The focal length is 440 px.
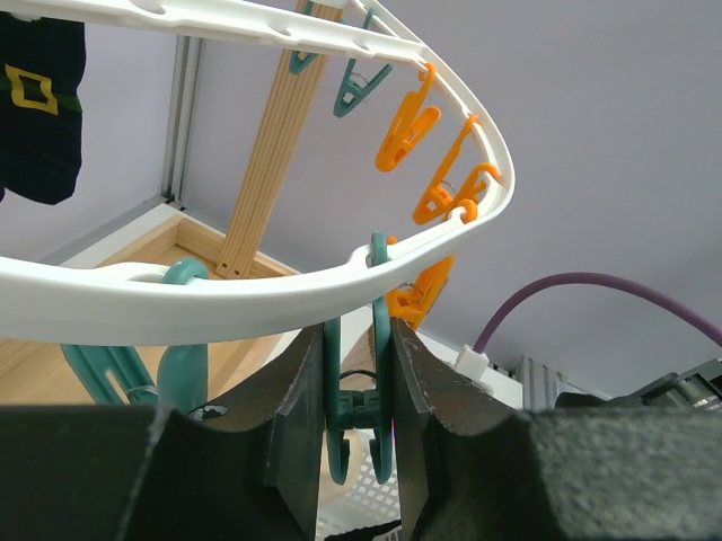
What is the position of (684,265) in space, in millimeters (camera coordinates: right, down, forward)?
(475, -18, 652)

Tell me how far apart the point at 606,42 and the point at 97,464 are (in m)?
0.670

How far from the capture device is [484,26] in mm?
566

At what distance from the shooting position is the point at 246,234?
0.630m

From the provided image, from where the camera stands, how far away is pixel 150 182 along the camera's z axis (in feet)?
2.521

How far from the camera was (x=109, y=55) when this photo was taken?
557 mm

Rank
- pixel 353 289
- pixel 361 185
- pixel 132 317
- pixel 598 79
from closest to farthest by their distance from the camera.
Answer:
pixel 132 317
pixel 353 289
pixel 598 79
pixel 361 185

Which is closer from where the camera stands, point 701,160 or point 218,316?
point 218,316

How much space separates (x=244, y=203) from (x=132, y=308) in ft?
1.778

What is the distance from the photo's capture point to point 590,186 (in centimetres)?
63.2

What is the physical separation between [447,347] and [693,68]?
520mm

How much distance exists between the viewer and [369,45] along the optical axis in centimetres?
25.6

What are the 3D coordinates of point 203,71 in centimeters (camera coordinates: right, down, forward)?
(-26.1, -33.3, 71.0)

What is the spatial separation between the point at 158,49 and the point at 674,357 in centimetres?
94.3

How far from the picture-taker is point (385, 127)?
2.196 feet

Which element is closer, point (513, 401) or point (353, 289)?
point (353, 289)

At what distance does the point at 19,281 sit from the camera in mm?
74

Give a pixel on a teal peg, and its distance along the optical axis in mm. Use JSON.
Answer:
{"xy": [382, 373], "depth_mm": 126}
